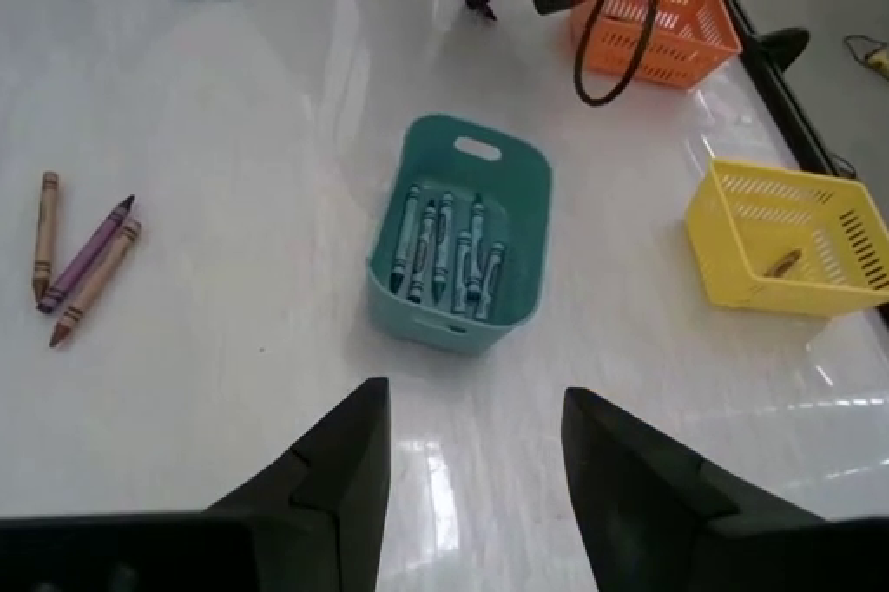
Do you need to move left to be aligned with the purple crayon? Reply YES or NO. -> YES.
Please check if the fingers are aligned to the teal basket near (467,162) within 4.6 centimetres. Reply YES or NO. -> YES.
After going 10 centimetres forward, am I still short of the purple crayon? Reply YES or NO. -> YES.
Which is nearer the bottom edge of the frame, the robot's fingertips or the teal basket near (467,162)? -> The robot's fingertips.
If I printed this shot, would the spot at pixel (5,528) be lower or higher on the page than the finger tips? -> Lower.
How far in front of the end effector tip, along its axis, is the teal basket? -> Roughly 33.0 centimetres.
